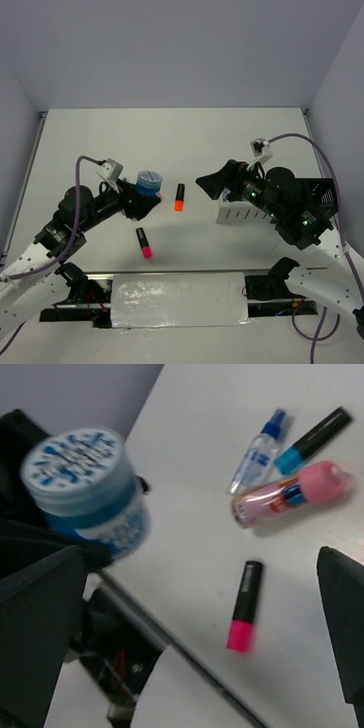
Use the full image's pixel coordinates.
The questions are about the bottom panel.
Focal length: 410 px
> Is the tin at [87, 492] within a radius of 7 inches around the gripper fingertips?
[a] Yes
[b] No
a
